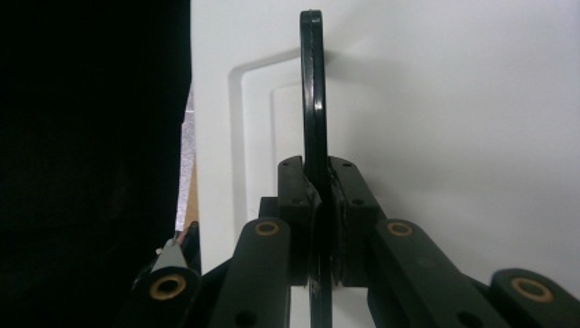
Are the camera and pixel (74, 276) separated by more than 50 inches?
no
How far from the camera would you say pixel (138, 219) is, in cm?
106.5 centimetres
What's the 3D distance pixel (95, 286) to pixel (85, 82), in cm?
65.3 centimetres
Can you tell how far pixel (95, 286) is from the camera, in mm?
973 millimetres
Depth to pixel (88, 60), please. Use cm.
85.9 centimetres
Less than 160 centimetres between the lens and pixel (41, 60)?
yes
